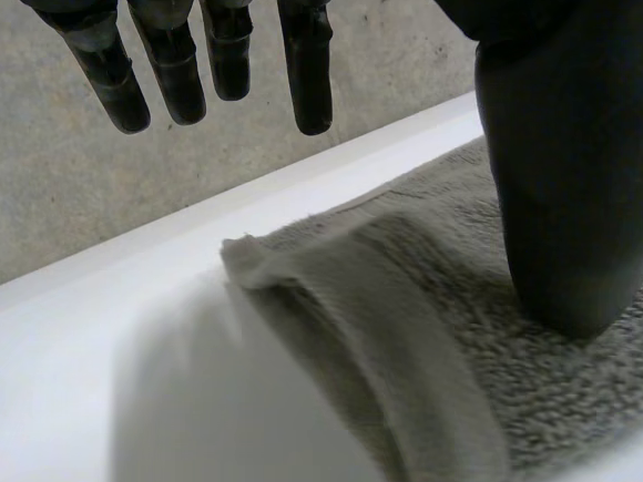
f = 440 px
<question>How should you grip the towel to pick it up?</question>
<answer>Pinch a raised fold or edge</answer>
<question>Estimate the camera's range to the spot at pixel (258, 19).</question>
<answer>54.8 cm.</answer>
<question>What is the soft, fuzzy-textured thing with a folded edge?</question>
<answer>A towel</answer>
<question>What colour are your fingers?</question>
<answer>Your fingers are black.</answer>
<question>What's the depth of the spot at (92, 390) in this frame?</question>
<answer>24.9 cm.</answer>
